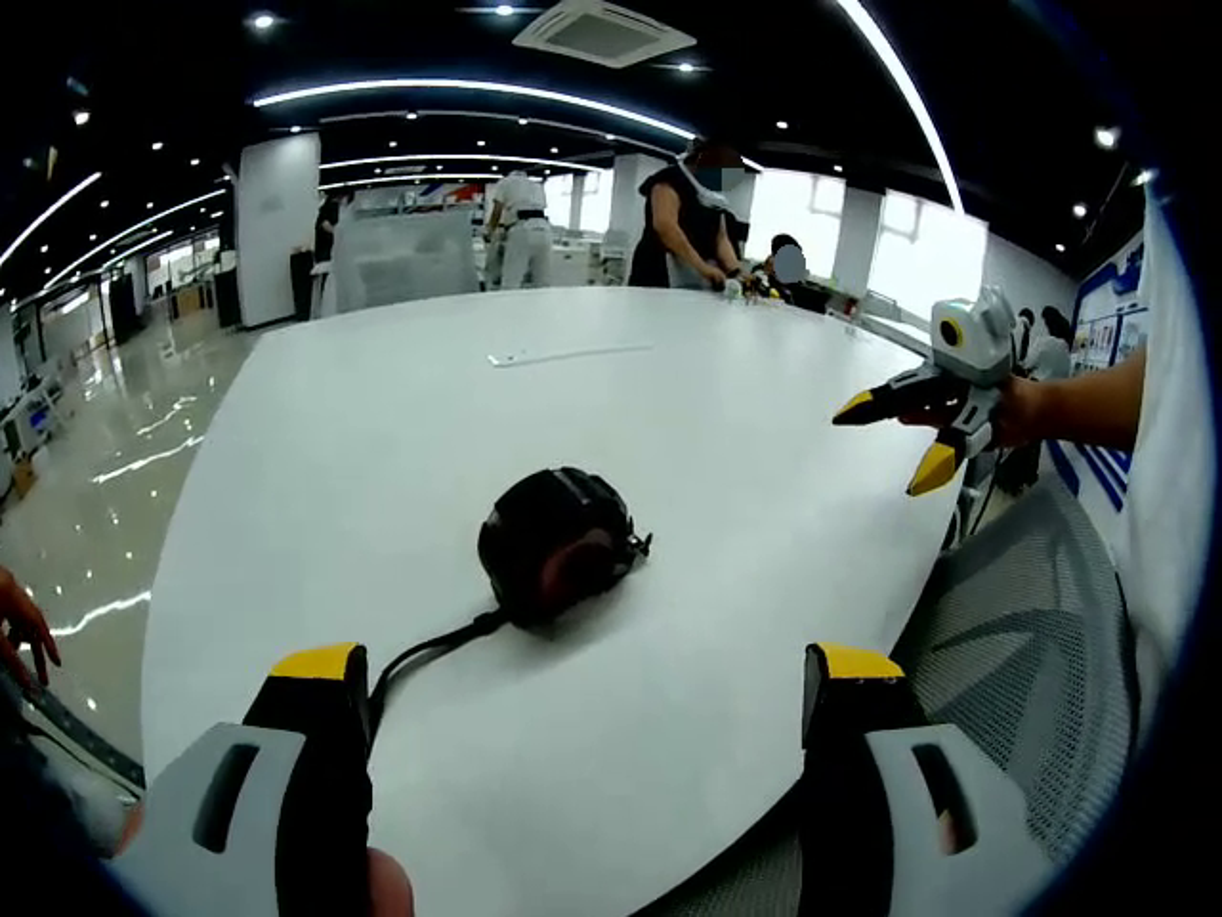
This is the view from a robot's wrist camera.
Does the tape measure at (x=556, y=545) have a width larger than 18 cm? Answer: no
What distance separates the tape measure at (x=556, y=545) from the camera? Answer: about 19.3 cm
